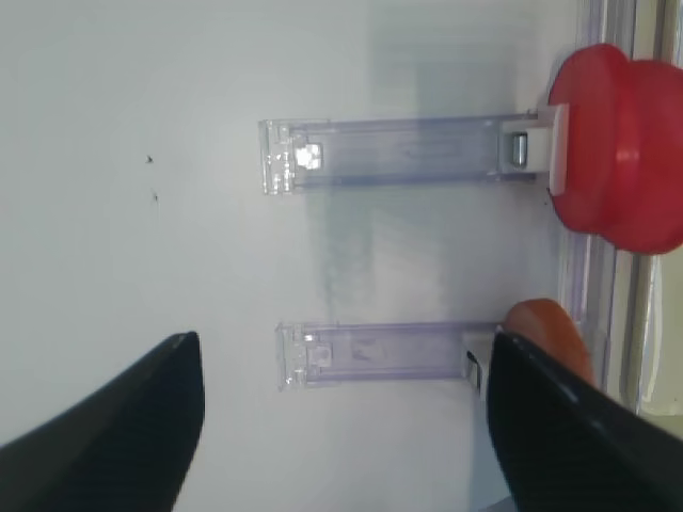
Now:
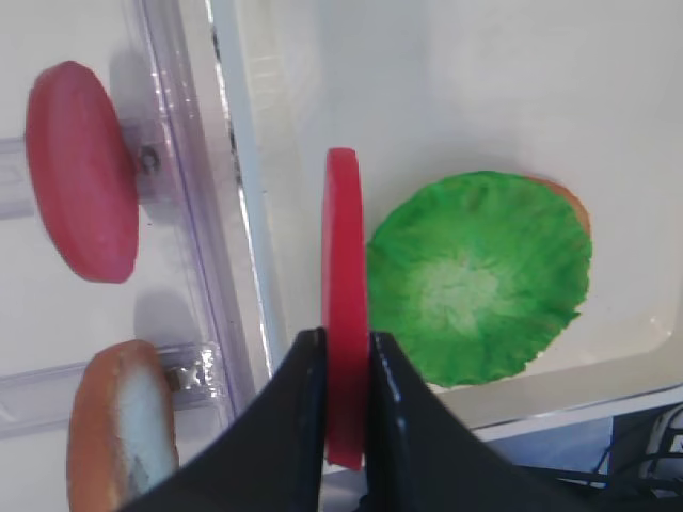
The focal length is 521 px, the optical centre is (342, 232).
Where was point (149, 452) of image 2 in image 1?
hidden
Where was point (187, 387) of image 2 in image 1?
hidden
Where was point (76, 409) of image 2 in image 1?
[548, 335]
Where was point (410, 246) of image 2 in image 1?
out of view
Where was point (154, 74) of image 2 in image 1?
hidden
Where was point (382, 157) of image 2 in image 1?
out of view
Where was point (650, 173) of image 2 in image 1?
out of view
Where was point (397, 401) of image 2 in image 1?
on the gripper
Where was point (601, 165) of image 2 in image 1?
out of view
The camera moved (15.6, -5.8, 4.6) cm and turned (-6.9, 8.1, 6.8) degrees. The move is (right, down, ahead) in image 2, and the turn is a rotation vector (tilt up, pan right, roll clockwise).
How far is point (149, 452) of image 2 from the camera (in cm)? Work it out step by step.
Same point in image 1: hidden, so can't triangulate
Depth ≈ 21.7 cm
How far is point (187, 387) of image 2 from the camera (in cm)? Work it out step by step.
Same point in image 1: hidden, so can't triangulate
Depth ≈ 27.5 cm
